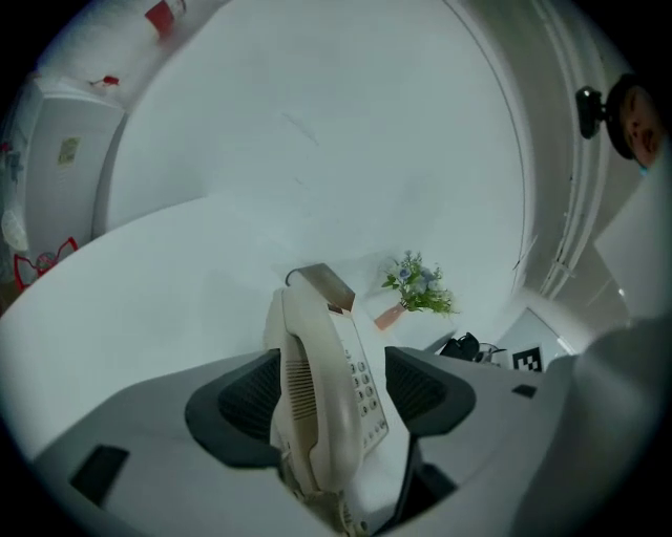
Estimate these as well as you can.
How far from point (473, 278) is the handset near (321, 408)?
51.1 inches.

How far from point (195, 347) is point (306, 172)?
17.5 inches.

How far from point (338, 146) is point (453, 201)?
21.1 inches.

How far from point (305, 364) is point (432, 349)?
70.7 inches.

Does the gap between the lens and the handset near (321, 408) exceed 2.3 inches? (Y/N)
Y.

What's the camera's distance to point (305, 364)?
5.2 inches.

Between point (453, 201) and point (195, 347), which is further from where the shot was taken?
Point (453, 201).

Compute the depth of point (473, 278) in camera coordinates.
36.4 inches.

